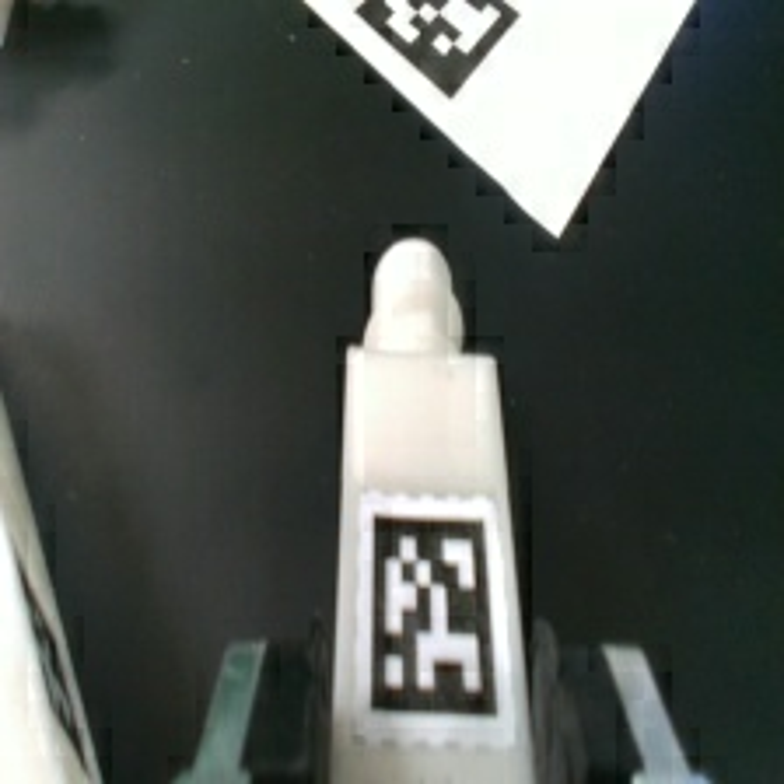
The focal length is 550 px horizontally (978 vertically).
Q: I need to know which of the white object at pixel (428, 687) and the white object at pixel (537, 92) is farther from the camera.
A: The white object at pixel (537, 92)
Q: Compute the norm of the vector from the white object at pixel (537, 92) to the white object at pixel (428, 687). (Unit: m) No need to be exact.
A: 0.15 metres
